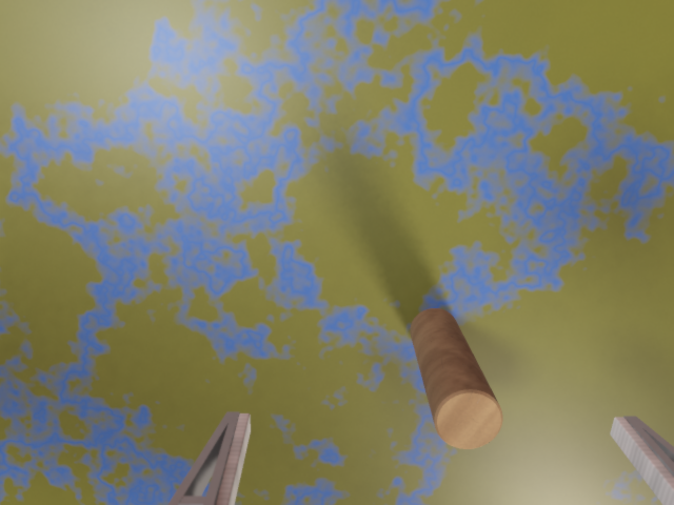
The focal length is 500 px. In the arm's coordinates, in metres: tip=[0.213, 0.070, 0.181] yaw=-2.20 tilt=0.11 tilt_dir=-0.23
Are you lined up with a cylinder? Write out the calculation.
Cylinder: pixel (454, 382)
Spot straight below the gripper: (397, 291)
Gap right in the picture: about 0.012 m
Gap up in the picture: about -0.008 m
Picture right, in the arm's axes = (cos(yaw), sin(yaw)) = (cos(-2.20), sin(-2.20)) = (-0.589, -0.808)
Picture up, in the arm's axes = (-sin(yaw), cos(yaw)) = (0.808, -0.589)
Move = gap right * picture right + gap up * picture up = 0.012 * (-0.589, -0.808) + (-0.008) * (0.808, -0.589) = (-0.014, -0.005) m
New position = tip + move = (0.213, 0.070) + (-0.014, -0.005) = (0.199, 0.065) m
Distance to move = sqrt((-0.014)^2 + (-0.005)^2) = 0.015 m
Lined up (within 0.02 m)? 0.015 < 0.02, so yes
